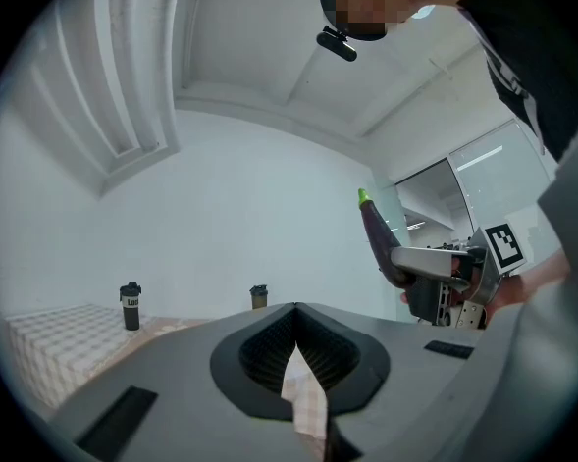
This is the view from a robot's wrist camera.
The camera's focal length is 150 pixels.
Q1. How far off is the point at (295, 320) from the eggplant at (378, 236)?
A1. 15 cm

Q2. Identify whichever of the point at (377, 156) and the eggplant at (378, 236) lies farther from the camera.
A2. the point at (377, 156)

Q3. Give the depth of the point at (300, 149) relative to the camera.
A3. 140 cm

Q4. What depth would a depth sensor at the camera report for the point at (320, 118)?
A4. 193 cm

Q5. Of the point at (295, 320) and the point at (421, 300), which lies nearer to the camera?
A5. the point at (295, 320)

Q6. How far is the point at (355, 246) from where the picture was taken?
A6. 138 cm

